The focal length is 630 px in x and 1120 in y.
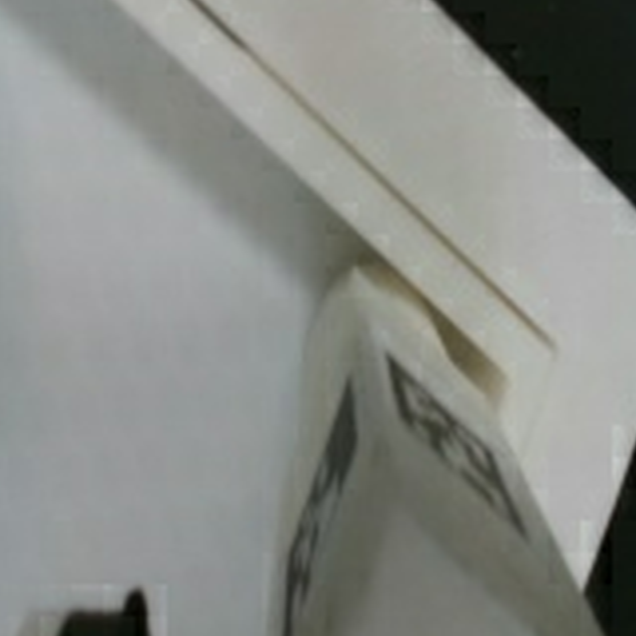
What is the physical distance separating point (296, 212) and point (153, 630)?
6.9 cm

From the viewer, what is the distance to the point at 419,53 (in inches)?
4.67

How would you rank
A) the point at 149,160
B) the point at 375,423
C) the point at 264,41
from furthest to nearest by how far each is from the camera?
the point at 149,160, the point at 264,41, the point at 375,423

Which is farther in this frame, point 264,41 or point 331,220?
point 331,220

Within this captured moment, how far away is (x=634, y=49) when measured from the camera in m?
0.144

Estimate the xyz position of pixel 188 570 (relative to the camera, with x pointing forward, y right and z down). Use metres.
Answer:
(0.158, -0.032, 0.035)

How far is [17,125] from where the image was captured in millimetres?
145

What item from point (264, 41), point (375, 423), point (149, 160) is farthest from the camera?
point (149, 160)

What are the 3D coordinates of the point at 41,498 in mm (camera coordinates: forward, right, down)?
(156, -66, 24)

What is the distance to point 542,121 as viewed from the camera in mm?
120

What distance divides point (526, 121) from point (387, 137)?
0.090 feet

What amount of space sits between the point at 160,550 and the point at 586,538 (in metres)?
0.099

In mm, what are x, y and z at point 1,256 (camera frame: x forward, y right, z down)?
(149, -71, -8)

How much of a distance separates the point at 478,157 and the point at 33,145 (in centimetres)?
9.8

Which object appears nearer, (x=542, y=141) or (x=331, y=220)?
(x=542, y=141)

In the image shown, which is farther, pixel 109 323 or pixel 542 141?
pixel 109 323

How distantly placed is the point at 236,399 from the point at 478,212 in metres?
0.064

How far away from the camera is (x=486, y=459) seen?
0.282ft

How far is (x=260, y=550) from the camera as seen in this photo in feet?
0.515

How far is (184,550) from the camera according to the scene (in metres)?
0.157

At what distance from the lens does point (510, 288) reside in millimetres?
124

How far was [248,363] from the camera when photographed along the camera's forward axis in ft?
0.498
